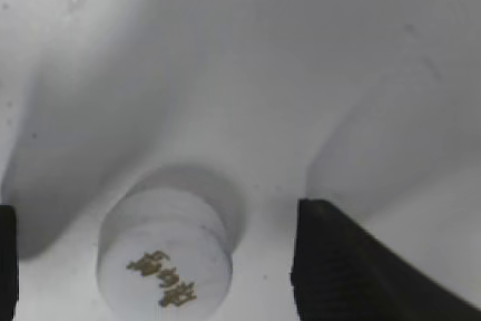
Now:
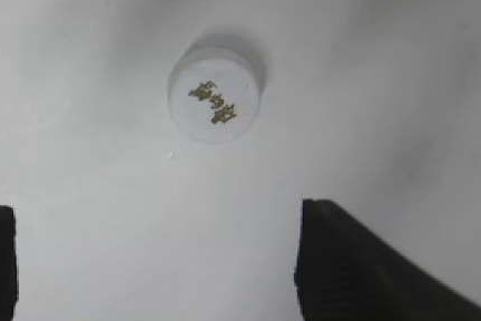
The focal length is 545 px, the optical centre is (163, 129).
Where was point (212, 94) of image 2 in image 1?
[161, 268]
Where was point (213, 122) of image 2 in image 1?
[162, 304]
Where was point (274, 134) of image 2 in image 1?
[248, 302]
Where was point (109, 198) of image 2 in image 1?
out of view
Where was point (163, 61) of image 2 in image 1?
[91, 206]
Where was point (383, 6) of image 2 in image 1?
[411, 145]
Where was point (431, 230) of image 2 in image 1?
out of view
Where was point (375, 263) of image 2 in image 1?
on the gripper
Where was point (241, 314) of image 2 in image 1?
out of view
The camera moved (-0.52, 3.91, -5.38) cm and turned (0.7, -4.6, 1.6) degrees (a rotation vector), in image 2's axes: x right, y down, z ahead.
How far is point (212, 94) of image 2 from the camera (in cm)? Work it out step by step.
In image 1: (161, 268)
Lens distortion: small
Without the rotation = (161, 268) rotated by (-0.7, 4.6, -1.6) degrees = (209, 275)
Disparity in y = 275 − 94 = 181 px
Pixels from centre = 275 − 129 = 146 px
Depth = (focal length × move down − pixels from centre × move ahead) / disparity = (545 × 3.91 − 146 × (-5.38)) / 181 = (2130.95 − (-785.48)) / 181 = 2916.43 / 181 = 16.1 cm
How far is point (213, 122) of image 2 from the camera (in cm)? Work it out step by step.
In image 1: (162, 304)
Lens distortion: small
Without the rotation = (162, 304) rotated by (-0.7, 4.6, -1.6) degrees = (211, 311)
Disparity in y = 311 − 122 = 189 px
Pixels from centre = 311 − 129 = 182 px
Depth = (focal length × move down − pixels from centre × move ahead) / disparity = (545 × 3.91 − 182 × (-5.38)) / 189 = (2130.95 − (-979.16)) / 189 = 3110.11 / 189 = 16.5 cm
